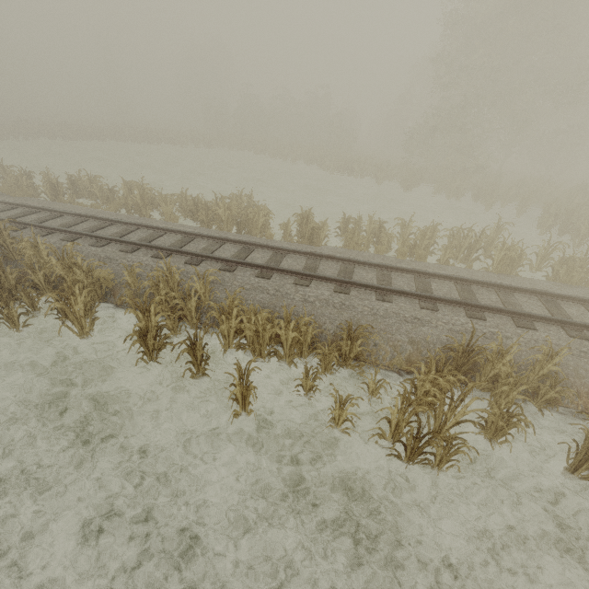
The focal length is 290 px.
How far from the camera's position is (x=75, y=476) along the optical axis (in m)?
5.08

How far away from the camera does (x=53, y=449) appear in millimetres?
5434

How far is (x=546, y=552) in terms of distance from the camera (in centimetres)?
458

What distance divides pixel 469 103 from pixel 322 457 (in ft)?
84.2

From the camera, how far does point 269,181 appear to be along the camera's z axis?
2573cm

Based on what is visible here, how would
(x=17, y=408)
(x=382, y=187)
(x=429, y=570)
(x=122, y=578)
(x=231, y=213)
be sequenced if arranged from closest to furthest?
1. (x=122, y=578)
2. (x=429, y=570)
3. (x=17, y=408)
4. (x=231, y=213)
5. (x=382, y=187)

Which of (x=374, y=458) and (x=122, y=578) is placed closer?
(x=122, y=578)

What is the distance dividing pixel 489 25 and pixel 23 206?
100ft

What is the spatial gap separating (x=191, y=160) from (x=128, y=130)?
13.4m

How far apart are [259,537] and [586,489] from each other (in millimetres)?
5989

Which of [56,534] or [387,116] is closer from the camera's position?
[56,534]

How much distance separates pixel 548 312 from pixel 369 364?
5932 millimetres

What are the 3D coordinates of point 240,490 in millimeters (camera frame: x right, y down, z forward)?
(-927, 3367, 5070)

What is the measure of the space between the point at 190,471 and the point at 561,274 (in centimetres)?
1362

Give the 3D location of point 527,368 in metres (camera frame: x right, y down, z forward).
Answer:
(5.37, 1.71, 6.78)

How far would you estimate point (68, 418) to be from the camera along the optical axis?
19.6 ft

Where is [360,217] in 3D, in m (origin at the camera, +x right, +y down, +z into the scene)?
(3.21, -3.75, 14.37)

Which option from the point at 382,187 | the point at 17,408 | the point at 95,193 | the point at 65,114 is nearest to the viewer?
the point at 17,408

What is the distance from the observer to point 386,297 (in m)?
8.48

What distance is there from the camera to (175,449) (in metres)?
5.58

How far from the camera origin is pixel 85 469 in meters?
5.18

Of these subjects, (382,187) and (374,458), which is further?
(382,187)

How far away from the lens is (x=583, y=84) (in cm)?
1834
